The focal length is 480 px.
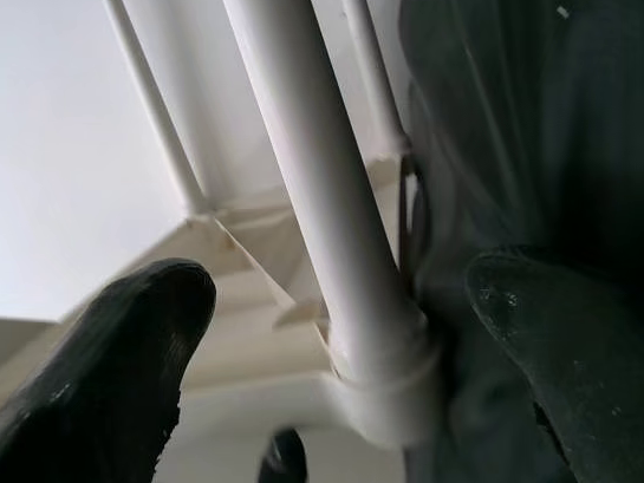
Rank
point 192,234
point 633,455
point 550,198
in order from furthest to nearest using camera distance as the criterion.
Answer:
point 192,234, point 550,198, point 633,455

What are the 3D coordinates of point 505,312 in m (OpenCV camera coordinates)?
(0.034, 0.013, 0.089)

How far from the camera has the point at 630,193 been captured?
7.8 centimetres

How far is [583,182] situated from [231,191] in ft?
2.259

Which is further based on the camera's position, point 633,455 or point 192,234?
point 192,234

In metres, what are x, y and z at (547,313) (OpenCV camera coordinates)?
(0.037, 0.012, 0.078)

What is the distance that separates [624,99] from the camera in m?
0.076

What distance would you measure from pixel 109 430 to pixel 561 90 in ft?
0.305

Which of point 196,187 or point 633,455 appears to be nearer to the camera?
point 633,455

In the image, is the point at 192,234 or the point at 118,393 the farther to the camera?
the point at 192,234

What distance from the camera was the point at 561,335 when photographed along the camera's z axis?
75mm

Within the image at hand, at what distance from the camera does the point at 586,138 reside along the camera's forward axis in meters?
0.085

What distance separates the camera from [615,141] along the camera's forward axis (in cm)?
7.9

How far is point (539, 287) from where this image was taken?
7.9cm

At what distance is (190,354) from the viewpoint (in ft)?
0.303

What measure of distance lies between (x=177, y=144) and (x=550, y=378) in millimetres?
688

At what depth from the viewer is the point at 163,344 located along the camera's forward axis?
79mm

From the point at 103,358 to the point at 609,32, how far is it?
9.1 cm

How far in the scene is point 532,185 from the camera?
9.9 centimetres

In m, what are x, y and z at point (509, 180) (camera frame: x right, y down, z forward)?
(0.041, -0.013, 0.104)

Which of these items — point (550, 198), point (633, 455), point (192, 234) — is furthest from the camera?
point (192, 234)
